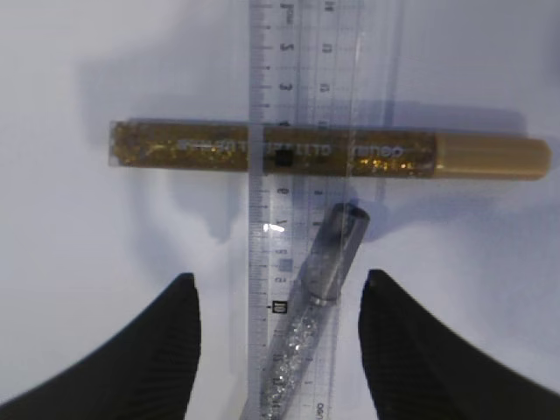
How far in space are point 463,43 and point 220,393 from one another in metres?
0.154

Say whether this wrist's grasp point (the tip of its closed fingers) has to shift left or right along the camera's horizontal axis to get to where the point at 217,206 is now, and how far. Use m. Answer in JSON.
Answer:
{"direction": "left", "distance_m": 0.021}

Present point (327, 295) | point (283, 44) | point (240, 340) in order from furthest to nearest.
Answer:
point (240, 340) > point (327, 295) > point (283, 44)

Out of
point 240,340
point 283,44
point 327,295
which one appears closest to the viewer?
point 283,44

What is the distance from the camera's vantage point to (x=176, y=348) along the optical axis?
3.73 inches

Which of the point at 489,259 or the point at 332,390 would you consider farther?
the point at 332,390

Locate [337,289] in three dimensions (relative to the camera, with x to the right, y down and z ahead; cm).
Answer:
(1.8, 3.2, 14.2)

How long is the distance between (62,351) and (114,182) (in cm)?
7.8

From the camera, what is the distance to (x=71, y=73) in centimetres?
13.5

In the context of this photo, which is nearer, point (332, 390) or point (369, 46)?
point (369, 46)

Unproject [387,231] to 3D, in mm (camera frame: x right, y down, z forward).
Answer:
(36, 13, 146)

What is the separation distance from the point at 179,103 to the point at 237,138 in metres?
0.024

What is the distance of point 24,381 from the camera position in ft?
0.590

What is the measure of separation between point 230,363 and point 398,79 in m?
0.121

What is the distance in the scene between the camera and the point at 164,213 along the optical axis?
0.149 meters

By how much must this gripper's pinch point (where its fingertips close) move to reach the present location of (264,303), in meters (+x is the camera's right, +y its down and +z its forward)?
(-0.005, 0.011, 0.021)

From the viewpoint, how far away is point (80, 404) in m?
0.063

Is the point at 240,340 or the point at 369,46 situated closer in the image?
the point at 369,46

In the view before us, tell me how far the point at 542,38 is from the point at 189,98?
104 millimetres

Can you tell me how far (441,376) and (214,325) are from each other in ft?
0.355

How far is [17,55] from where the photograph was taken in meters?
0.135

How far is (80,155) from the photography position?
0.473 feet

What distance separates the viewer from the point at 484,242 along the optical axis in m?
0.144

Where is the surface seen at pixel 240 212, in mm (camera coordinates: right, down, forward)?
(-14, 6, 147)

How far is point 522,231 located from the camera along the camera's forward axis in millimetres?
142

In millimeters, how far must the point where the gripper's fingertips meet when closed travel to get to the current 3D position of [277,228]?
21

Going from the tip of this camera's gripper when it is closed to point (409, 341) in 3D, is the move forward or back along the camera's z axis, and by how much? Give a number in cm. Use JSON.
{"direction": "back", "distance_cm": 3.9}
